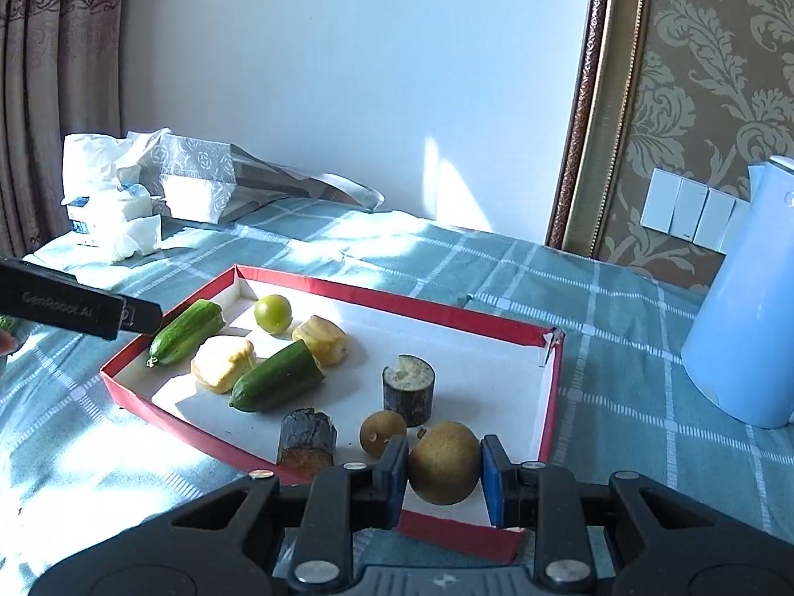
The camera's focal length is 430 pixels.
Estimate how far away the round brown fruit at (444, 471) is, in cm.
13.8
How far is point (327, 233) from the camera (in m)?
0.54
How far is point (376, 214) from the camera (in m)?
0.61
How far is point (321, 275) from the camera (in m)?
0.45
